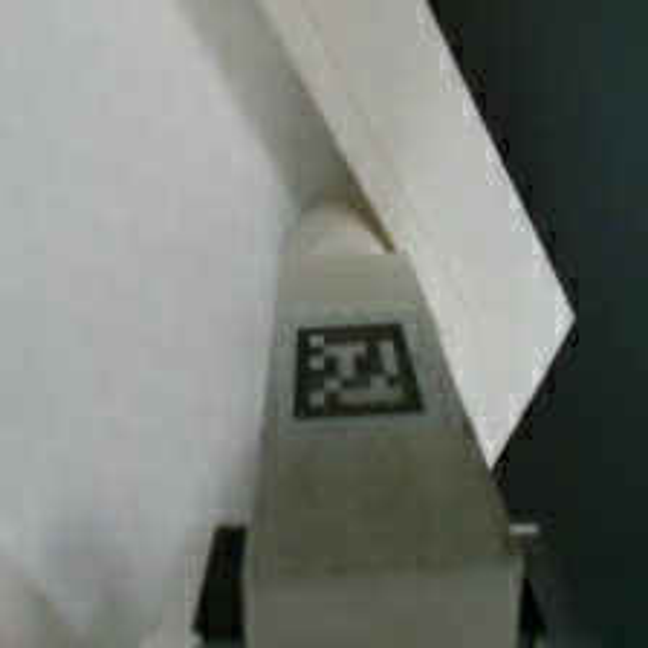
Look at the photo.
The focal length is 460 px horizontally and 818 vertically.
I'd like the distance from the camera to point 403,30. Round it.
Around 11 centimetres.
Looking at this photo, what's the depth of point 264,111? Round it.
13 centimetres.
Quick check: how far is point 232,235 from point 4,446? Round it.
Roughly 8 centimetres in a straight line.
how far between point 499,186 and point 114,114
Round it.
Approximately 11 centimetres.
